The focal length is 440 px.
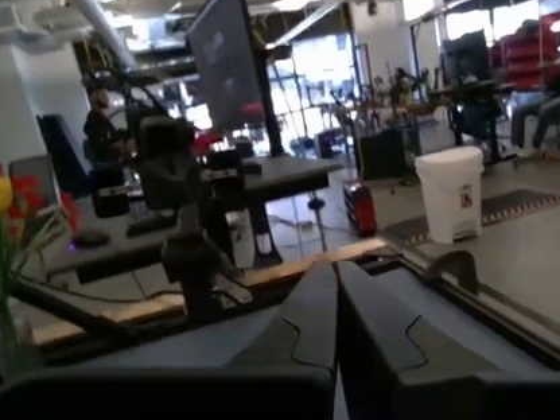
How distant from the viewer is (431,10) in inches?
203.19

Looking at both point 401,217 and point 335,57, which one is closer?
point 401,217

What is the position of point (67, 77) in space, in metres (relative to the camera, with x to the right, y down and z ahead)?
(-2.470, -1.546, 5.143)

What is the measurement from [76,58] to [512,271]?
504.3 centimetres

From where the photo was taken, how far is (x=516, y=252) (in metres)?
2.773

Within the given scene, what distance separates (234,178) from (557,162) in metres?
5.029

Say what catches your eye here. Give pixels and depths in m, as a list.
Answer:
- pale vase [10, 350]: 0.601 m

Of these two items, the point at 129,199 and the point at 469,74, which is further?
the point at 469,74

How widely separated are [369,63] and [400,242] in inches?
114.75

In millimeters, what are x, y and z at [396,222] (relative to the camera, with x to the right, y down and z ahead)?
(1009, 112, 3759)

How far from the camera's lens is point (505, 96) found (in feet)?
16.404

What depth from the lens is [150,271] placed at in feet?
3.516

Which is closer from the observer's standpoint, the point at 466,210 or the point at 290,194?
the point at 290,194

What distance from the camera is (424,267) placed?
750mm

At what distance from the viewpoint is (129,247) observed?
3.520ft

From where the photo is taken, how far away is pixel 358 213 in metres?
3.586

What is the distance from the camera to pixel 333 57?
5.318m

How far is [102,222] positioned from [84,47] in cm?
459.6
